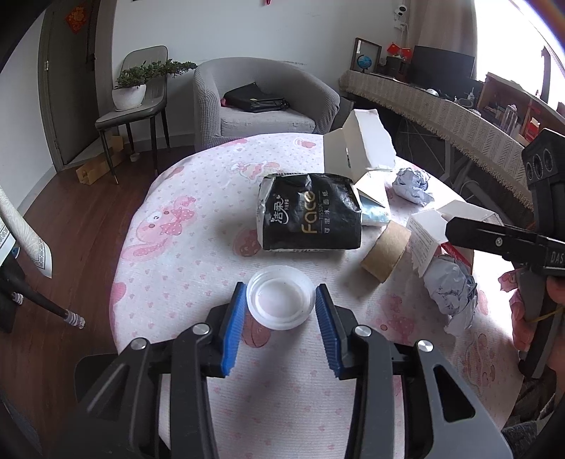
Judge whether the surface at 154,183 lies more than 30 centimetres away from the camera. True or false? false
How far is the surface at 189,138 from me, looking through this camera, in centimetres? Looks like 141.3 centimetres.
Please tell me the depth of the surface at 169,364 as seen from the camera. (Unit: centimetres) Somewhere near 6.3 centimetres.
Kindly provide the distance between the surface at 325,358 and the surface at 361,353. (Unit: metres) ~0.046 metres
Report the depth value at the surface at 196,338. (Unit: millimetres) Around 70 millimetres.
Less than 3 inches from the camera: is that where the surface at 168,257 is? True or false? false
